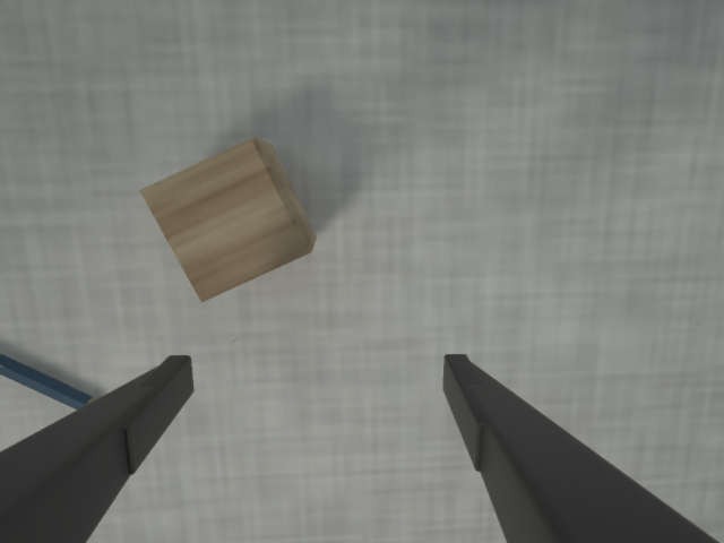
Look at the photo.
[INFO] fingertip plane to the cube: 3.8 cm.
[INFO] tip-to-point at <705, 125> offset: 16.5 cm right, 7.5 cm up, 8.9 cm forward.
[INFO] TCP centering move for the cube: 3.2 cm left, 3.9 cm up.
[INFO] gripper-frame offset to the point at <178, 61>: 6.1 cm left, 9.8 cm up, 8.1 cm forward.
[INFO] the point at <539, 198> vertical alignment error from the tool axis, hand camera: 4.3 cm up.
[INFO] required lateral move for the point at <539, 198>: Right.
